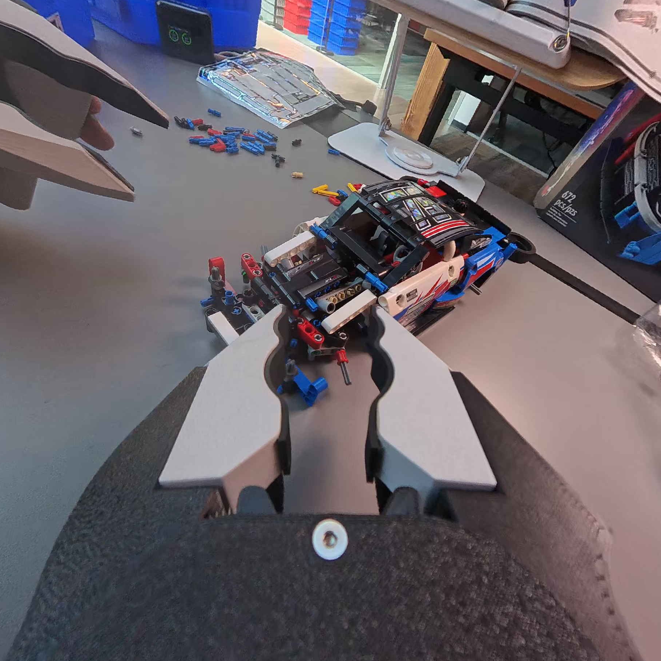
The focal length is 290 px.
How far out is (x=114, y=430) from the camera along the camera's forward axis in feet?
0.478

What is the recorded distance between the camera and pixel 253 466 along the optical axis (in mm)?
65

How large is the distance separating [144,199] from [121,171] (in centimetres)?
4.6

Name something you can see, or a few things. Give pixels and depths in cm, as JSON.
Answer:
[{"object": "lego car", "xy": [364, 265], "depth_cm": 19.0}]

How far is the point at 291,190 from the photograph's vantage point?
1.057 ft

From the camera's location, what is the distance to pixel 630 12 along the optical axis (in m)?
0.252

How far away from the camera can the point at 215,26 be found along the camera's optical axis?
538 mm

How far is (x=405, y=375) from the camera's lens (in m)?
0.090

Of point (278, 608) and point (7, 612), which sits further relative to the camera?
point (7, 612)

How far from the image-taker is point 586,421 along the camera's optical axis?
22.2cm

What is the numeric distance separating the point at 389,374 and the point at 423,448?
30 mm

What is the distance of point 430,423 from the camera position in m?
0.074

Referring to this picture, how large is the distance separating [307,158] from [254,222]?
0.164 meters

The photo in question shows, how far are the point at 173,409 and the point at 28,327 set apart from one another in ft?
0.516

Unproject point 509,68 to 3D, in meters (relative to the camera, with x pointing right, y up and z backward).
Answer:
(0.728, 1.060, -1.200)

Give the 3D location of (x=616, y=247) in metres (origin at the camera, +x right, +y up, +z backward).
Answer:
(0.375, 0.108, -0.383)

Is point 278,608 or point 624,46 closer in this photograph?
point 278,608

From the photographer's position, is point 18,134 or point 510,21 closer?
point 18,134
